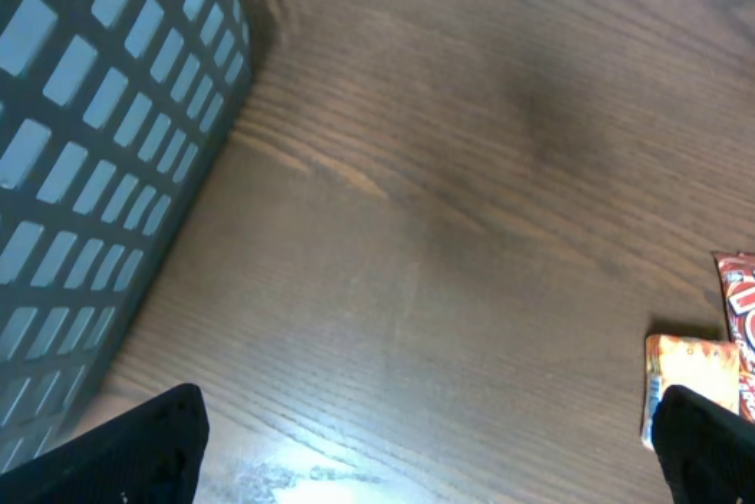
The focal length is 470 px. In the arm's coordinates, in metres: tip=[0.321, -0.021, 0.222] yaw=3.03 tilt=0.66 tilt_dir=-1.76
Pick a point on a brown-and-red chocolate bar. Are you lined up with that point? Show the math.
Brown-and-red chocolate bar: pixel (752, 274)
Going straight down, the gripper lands at: (407, 362)
Offset right in the picture ≈ 0.252 m
Offset up in the picture ≈ 0.065 m
Picture right, in the arm's axes = (cos(yaw), sin(yaw)) = (cos(3.03), sin(3.03)) = (-0.994, 0.111)
Picture up, in the arm's axes = (-sin(yaw), cos(yaw)) = (-0.111, -0.994)
Move = offset right · picture right + offset up · picture up = 0.252 · (-0.994, 0.111) + 0.065 · (-0.111, -0.994) = (-0.258, -0.037) m
New position = tip + move = (0.321, -0.021) + (-0.258, -0.037) = (0.063, -0.058) m
Length of the move = √((-0.258)² + (-0.037)²) = 0.261 m
Lined up (within 0.02 m)? 0.261 ≥ 0.02, so no
